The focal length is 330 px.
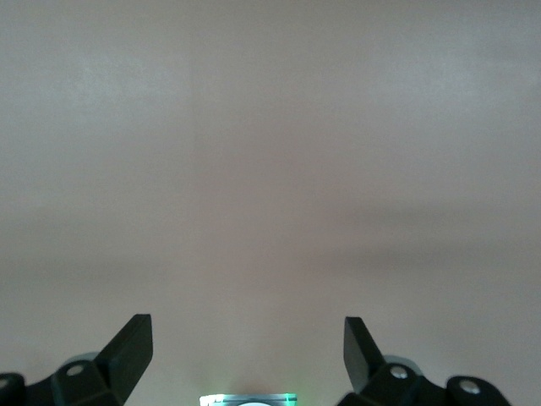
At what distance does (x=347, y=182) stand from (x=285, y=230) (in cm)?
13.8

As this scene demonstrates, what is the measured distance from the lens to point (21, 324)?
2.024ft

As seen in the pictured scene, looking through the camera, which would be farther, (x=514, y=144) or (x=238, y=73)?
(x=514, y=144)

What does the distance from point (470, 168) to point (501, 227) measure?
13.0 centimetres

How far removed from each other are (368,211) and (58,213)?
0.547 meters

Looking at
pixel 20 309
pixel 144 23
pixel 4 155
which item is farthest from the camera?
pixel 20 309

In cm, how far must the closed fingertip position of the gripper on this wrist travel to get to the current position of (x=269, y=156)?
41.8

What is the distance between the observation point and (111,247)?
1.928ft

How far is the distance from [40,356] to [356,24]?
835 millimetres

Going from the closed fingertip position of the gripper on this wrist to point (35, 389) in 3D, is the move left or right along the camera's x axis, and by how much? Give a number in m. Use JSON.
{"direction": "left", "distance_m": 0.065}

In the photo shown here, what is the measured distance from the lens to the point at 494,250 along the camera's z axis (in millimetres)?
604

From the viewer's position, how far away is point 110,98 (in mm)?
532

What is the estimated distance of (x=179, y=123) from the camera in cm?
54.3

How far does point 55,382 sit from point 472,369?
78.7cm

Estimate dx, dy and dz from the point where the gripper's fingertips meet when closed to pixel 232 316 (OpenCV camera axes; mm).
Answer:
(-65, 155, 459)

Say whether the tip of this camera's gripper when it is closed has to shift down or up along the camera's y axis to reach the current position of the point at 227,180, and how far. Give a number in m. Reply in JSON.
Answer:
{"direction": "up", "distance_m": 0.101}

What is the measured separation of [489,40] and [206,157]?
49.9 centimetres

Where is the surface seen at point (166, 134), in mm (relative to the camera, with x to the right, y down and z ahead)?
(-177, -116, 547)

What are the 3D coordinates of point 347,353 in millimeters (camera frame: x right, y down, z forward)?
(32, 65, 141)

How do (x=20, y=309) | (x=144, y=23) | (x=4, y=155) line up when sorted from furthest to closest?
(x=20, y=309) > (x=4, y=155) > (x=144, y=23)

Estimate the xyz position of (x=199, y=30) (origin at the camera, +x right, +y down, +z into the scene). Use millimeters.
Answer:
(-115, -275, 512)

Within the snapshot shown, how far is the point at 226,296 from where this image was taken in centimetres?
61.3

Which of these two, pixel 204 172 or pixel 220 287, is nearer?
pixel 204 172

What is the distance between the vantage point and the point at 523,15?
51.8cm

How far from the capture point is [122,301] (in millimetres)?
611

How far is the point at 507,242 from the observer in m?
0.601

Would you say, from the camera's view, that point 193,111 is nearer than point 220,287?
Yes
